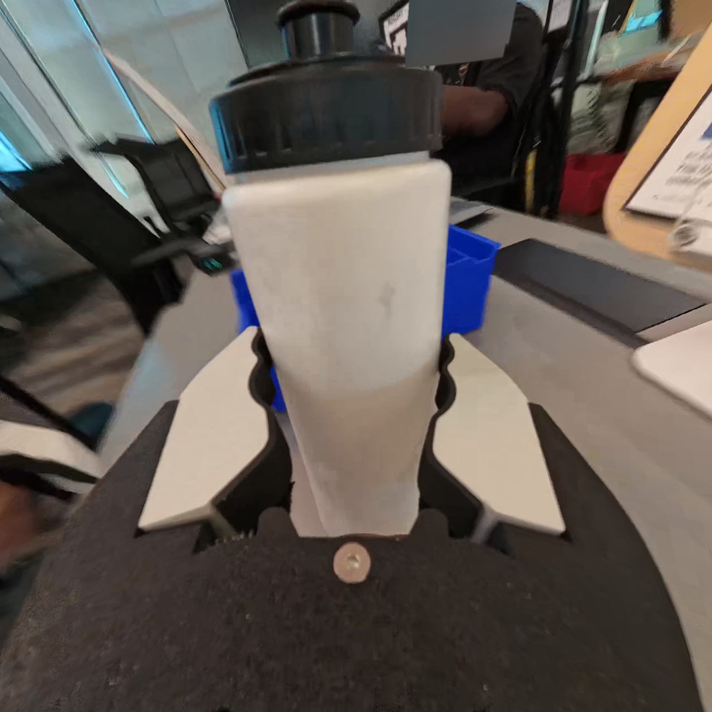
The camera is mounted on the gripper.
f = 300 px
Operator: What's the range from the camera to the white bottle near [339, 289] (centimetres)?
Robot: 7.9 centimetres
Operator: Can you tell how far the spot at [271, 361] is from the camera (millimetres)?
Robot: 121 millimetres
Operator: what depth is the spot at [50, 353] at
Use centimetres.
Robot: 249.4 centimetres
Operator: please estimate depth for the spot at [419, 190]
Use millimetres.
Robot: 72 millimetres
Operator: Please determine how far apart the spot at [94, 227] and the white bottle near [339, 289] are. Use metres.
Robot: 1.349 metres
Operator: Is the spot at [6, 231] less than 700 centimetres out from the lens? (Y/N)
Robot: Y
